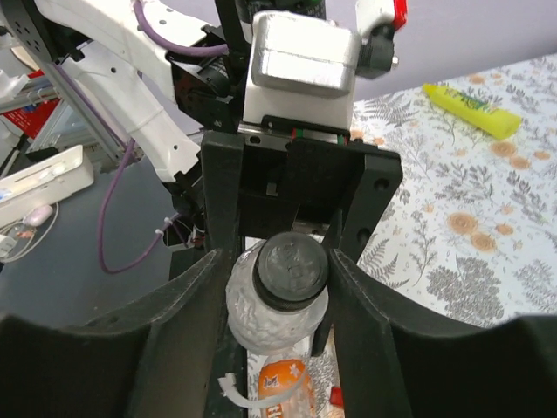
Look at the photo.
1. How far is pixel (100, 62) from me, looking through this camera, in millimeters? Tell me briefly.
Along the camera's viewing axis, pixel (100, 62) is 404 millimeters out.
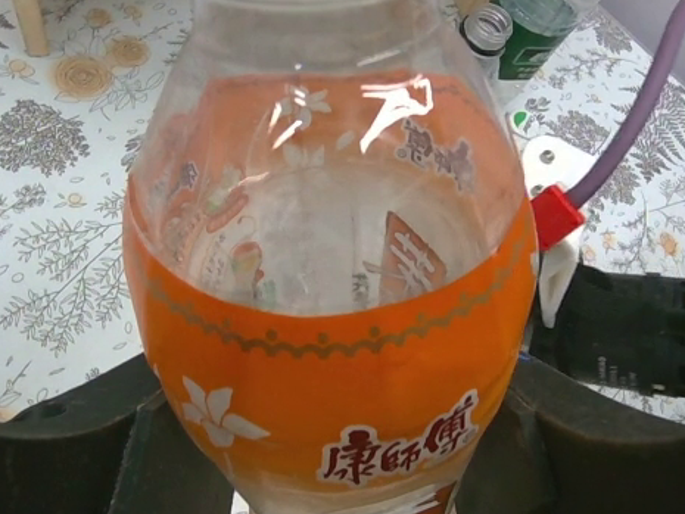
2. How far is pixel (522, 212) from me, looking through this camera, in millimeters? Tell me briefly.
Along the camera's viewing axis, pixel (522, 212) is 74 millimeters out.
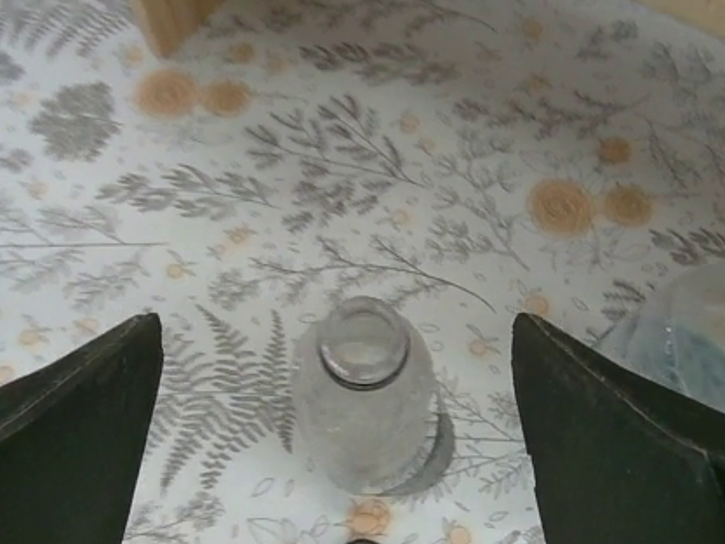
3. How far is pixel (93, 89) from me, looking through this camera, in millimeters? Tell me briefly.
Along the camera's viewing axis, pixel (93, 89) is 443 millimeters out.
